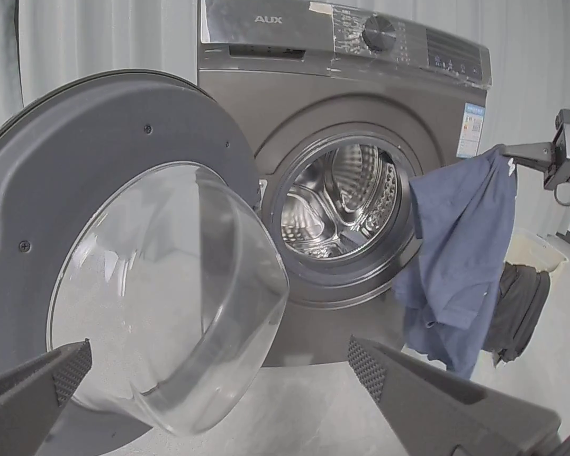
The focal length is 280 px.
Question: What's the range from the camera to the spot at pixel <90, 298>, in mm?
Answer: Around 167 mm.

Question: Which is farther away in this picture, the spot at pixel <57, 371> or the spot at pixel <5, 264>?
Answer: The spot at pixel <5, 264>.

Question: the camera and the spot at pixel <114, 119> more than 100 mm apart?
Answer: Yes.

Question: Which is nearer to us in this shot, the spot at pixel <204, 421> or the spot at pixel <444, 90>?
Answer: The spot at pixel <204, 421>.

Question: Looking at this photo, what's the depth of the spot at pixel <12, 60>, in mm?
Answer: Around 572 mm.

